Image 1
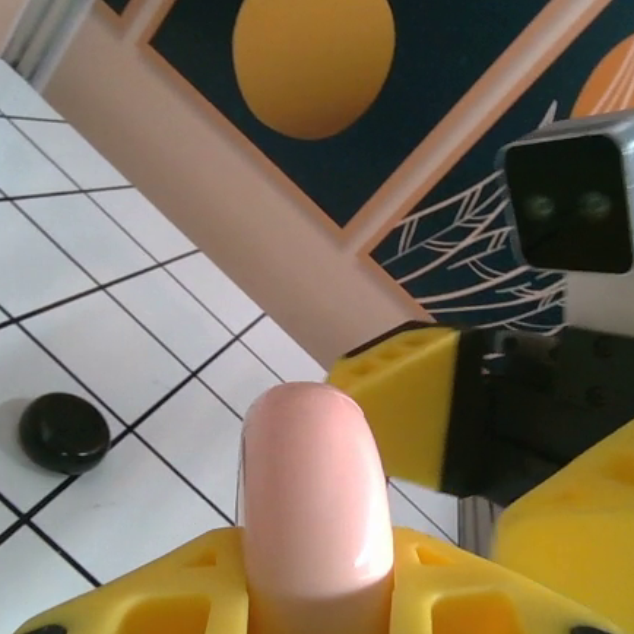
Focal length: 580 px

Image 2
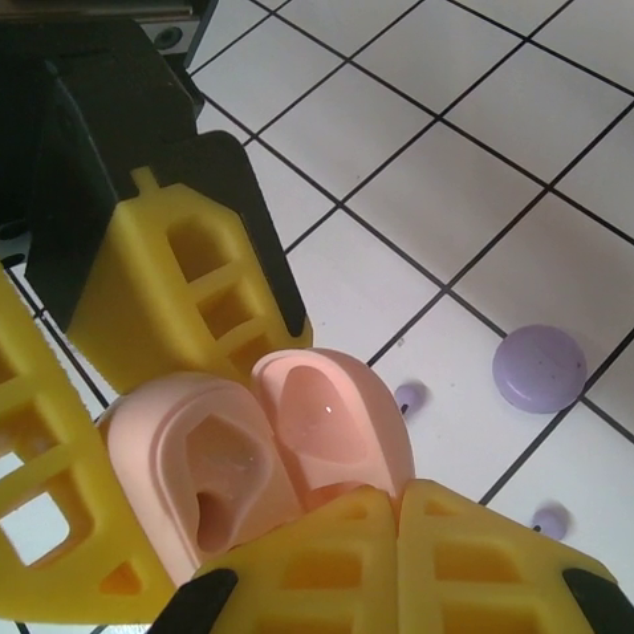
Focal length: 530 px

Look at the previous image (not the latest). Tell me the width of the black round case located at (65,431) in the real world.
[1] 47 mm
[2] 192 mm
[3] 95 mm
1

